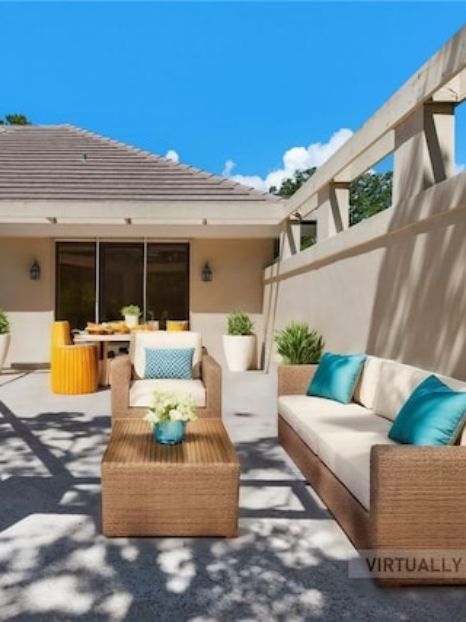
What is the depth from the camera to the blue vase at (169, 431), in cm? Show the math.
Edge pixels: (152, 432), (185, 432)
True size parallel to the image plane: about 23.2 cm
Apparent size = 185 - 152 = 33 px
Focal length: about 510 px
Distance = focal length * true size / apparent size = 510 * 23.2 / 33 = 358.5 cm
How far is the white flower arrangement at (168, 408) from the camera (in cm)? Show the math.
Edge pixels: (147, 409), (197, 405)
True size parallel to the image plane: about 34.7 cm
Apparent size = sqrt((197 - 147)^2 + (409 - 405)^2) = 50 px
Distance = focal length * true size / apparent size = 510 * 34.7 / 50 = 353.9 cm
